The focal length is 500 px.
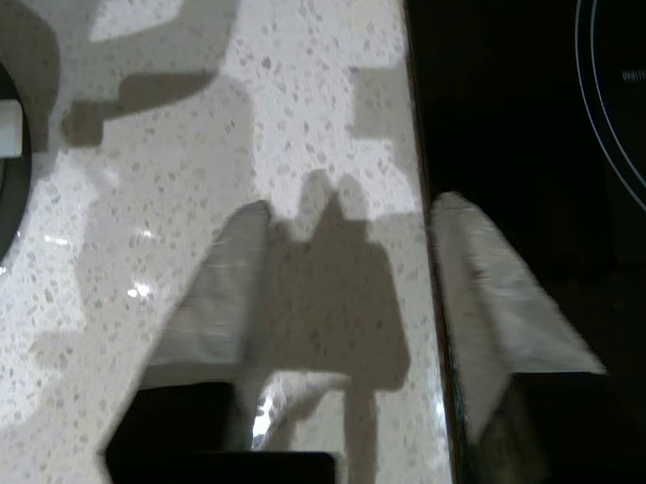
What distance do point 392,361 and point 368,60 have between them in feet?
0.384

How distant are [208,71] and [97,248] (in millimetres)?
82

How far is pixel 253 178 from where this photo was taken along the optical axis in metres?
0.194

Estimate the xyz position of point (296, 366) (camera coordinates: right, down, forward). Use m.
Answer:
(-0.010, 0.047, 0.188)

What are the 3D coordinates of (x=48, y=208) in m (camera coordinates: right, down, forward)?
(-0.108, -0.013, 0.194)

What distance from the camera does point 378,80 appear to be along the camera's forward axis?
0.646ft

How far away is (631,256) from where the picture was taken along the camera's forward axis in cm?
18.8

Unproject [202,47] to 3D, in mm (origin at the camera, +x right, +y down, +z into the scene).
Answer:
(-48, -78, 199)

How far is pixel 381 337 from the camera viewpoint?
0.617ft

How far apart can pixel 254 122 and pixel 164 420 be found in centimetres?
14.2

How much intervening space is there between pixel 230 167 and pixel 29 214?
0.268 feet

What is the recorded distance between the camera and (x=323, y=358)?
0.617 ft

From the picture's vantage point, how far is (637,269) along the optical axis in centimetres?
18.7

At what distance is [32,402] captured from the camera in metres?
0.188

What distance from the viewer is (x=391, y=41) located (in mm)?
198

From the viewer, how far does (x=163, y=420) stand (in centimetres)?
7.5

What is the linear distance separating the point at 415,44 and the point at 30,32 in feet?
0.513

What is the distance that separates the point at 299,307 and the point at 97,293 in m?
0.078
